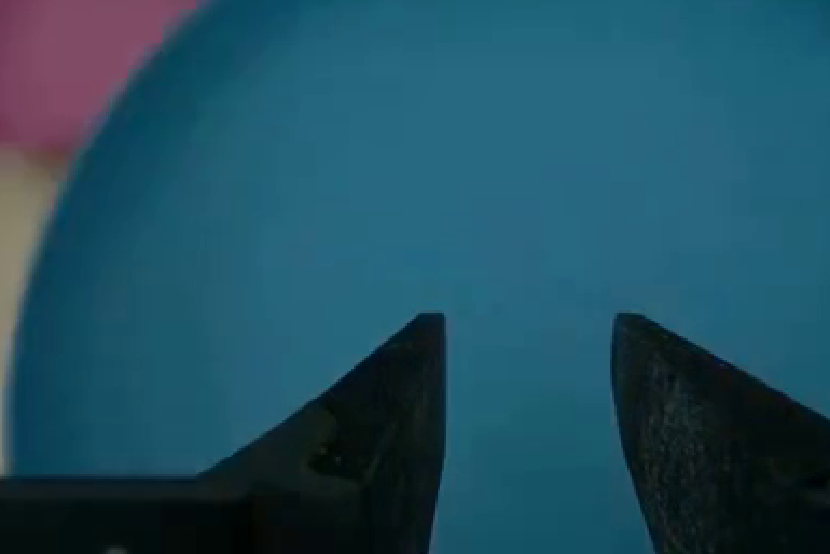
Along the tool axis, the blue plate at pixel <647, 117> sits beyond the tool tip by 8 centimeters.
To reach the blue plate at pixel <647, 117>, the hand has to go right.
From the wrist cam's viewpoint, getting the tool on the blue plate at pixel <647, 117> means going up.
